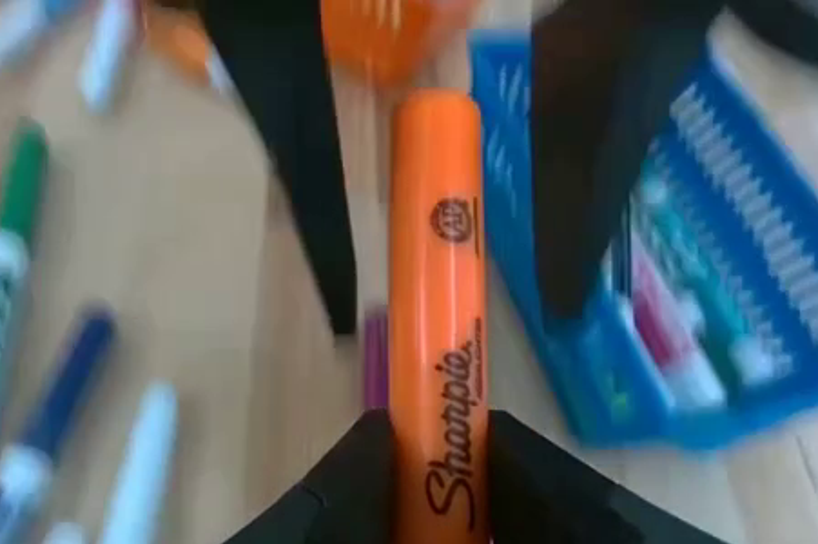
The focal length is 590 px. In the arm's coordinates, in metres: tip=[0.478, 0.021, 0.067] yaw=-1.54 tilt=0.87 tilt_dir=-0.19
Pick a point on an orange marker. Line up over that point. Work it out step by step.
Orange marker: pixel (438, 327)
Going straight down, the gripper lands at: (439, 430)
Error right in the image: about -0.007 m
Error up in the image: about 0.010 m
Image right, in the arm's axes = (cos(yaw), sin(yaw)) = (cos(-1.54), sin(-1.54)) = (0.031, -1.000)
Image up, in the arm's axes = (-sin(yaw), cos(yaw)) = (1.000, 0.031)
Move = error right * image right + error up * image up = -0.007 * (0.031, -1.000) + 0.010 * (1.000, 0.031) = (0.010, 0.007) m
New position = tip + move = (0.478, 0.021) + (0.010, 0.007) = (0.488, 0.028) m
Length of the move = sqrt(0.010^2 + 0.007^2) = 0.012 m
Lined up before moving (within 0.02 m)? 0.012 < 0.02, so yes
